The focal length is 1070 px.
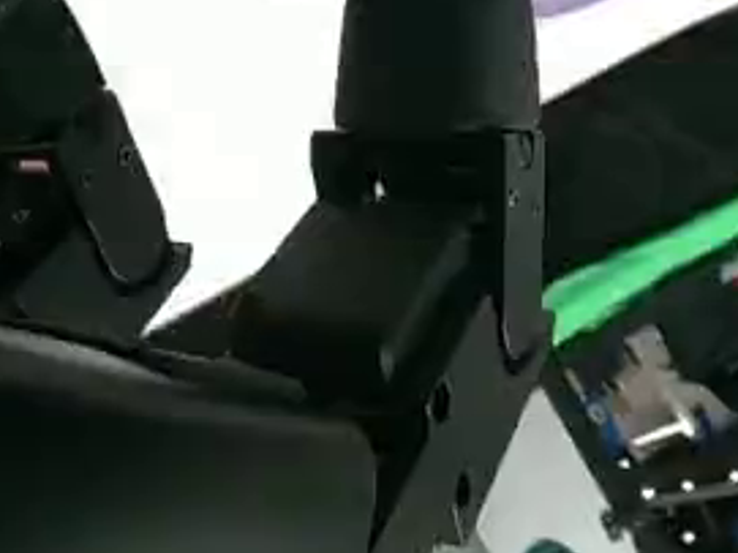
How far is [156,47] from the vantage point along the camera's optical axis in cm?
30.4

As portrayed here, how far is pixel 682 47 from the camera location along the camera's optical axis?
3.207 ft

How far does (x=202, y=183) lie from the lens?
0.442 meters

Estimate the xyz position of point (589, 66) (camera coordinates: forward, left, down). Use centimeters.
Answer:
(59.8, -12.6, -12.0)

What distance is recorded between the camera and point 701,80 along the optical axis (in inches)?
38.34

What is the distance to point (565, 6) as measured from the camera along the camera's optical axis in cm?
37.2

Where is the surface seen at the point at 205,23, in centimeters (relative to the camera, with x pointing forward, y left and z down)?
(30.6, 4.7, -7.4)

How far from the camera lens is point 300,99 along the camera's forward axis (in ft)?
1.347

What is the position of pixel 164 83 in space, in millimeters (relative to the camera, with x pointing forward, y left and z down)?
(329, 63, -61)

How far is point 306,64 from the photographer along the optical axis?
37.9cm

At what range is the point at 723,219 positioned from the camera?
987 mm

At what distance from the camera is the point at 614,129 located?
94.2 cm
